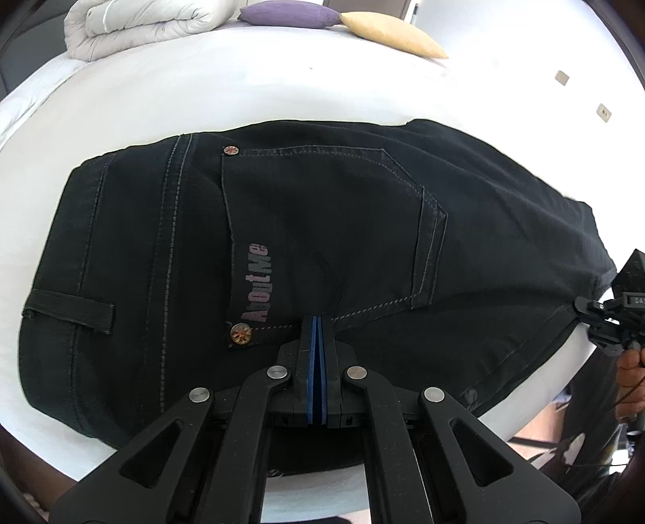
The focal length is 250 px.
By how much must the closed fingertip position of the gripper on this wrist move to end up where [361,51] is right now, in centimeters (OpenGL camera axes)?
(11.3, 59.8, -35.9)

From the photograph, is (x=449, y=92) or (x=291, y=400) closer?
(x=291, y=400)

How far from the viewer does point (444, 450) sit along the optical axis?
0.044 metres

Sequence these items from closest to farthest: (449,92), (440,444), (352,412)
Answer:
1. (440,444)
2. (352,412)
3. (449,92)

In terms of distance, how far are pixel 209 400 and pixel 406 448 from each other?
0.059m

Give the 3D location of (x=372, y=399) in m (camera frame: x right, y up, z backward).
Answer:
(0.016, -0.040, -0.066)

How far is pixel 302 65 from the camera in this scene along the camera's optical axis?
1.125 ft

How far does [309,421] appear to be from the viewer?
68 mm

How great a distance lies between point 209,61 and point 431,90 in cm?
44.6

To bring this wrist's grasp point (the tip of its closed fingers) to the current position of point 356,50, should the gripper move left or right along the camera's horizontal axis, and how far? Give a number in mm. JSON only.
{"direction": "right", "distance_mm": 99}

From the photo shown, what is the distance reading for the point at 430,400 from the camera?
64mm

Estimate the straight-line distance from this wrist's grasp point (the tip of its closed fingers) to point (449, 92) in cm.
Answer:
61.7

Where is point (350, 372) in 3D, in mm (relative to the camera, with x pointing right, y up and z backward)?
(11, -37, -81)

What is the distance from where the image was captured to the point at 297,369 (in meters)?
0.085

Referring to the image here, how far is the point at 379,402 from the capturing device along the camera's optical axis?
6.5cm

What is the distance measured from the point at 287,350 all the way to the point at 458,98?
622 mm

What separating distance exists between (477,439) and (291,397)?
59mm

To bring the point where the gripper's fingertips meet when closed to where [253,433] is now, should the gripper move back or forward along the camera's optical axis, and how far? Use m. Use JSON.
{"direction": "back", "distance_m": 0.078}

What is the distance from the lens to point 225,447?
0.046 m

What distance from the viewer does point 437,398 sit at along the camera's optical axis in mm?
64

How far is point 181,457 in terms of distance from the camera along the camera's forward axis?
4.1cm

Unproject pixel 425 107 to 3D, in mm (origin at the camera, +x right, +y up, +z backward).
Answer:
(174, 255, -329)

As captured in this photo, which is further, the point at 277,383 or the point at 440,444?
the point at 277,383

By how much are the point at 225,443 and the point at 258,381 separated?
0.096 feet

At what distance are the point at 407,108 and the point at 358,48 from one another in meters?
0.409

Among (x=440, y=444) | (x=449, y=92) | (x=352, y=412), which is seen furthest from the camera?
(x=449, y=92)

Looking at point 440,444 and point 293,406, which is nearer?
point 440,444
